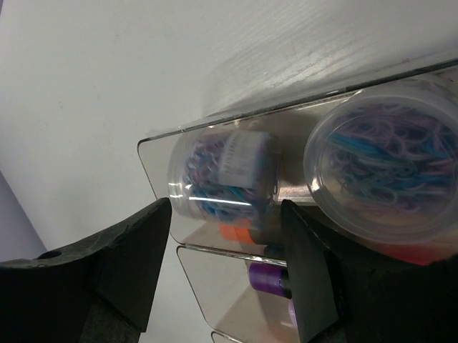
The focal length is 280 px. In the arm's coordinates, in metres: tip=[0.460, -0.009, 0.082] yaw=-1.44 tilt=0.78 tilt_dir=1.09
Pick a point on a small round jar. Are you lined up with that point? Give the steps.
Small round jar: pixel (222, 168)
Spot straight below the gripper: (230, 201)
Gap right in the image ~ -0.007 m
Gap up in the image ~ 0.016 m
Image right, in the arm's axes = (cos(yaw), sin(yaw)) = (cos(-1.44), sin(-1.44)) = (0.130, -0.991)
Image up, in the arm's axes = (-sin(yaw), cos(yaw)) = (0.991, 0.130)
Move = gap right * image right + gap up * image up = -0.007 * (0.130, -0.991) + 0.016 * (0.991, 0.130) = (0.015, 0.009) m
New position = tip + move = (0.460, -0.009) + (0.015, 0.009) = (0.475, 0.000) m
Length of the move = sqrt(0.015**2 + 0.009**2) = 0.017 m
Lined up (within 0.02 m)? 0.017 < 0.02, so yes
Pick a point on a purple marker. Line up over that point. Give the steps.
Purple marker: pixel (268, 277)
Spot straight below the gripper: (230, 201)
Gap right in the image ~ 0.002 m
Gap up in the image ~ -0.092 m
Image right, in the arm's axes = (cos(yaw), sin(yaw)) = (cos(-1.44), sin(-1.44)) = (0.130, -0.991)
Image up, in the arm's axes = (-sin(yaw), cos(yaw)) = (0.991, 0.130)
Move = gap right * image right + gap up * image up = 0.002 * (0.130, -0.991) + (-0.092) * (0.991, 0.130) = (-0.091, -0.014) m
New position = tip + move = (0.460, -0.009) + (-0.091, -0.014) = (0.369, -0.023) m
Length of the move = sqrt((-0.091)**2 + (-0.014)**2) = 0.092 m
Lined up before moving (within 0.02 m)? 0.092 >= 0.02, so no
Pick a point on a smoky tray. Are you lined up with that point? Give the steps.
Smoky tray: pixel (154, 163)
Spot straight below the gripper: (230, 201)
Gap right in the image ~ -0.146 m
Gap up in the image ~ -0.039 m, ignoring height (the point only appears above the landing spot because of the viewpoint)
Image right, in the arm's axes = (cos(yaw), sin(yaw)) = (cos(-1.44), sin(-1.44)) = (0.130, -0.991)
Image up, in the arm's axes = (-sin(yaw), cos(yaw)) = (0.991, 0.130)
Move = gap right * image right + gap up * image up = -0.146 * (0.130, -0.991) + (-0.039) * (0.991, 0.130) = (-0.058, 0.140) m
New position = tip + move = (0.460, -0.009) + (-0.058, 0.140) = (0.402, 0.131) m
Length of the move = sqrt((-0.058)**2 + 0.140**2) = 0.152 m
Lined up (within 0.02 m)? 0.152 >= 0.02, so no
